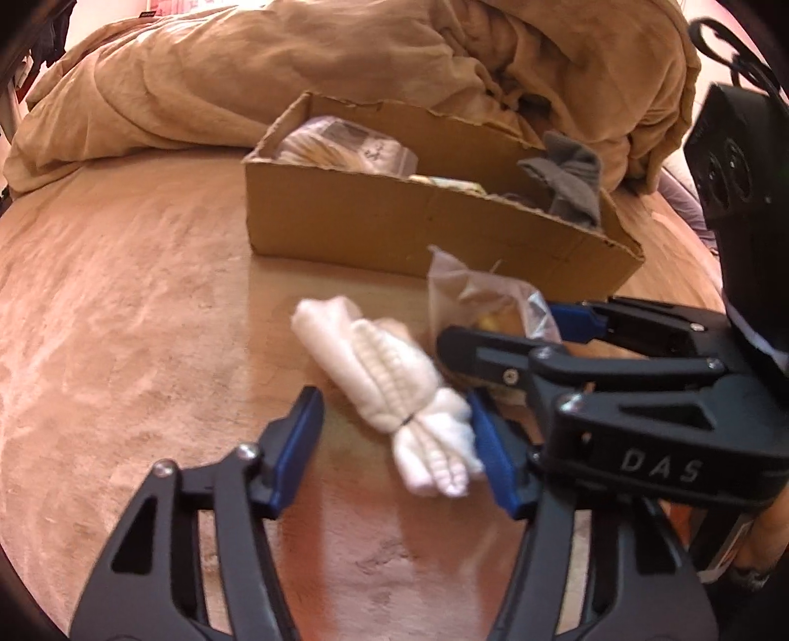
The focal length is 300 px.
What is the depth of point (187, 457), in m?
0.095
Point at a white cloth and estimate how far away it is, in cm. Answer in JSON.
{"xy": [395, 388], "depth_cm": 10.4}
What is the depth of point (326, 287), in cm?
16.2
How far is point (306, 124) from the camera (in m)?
0.162
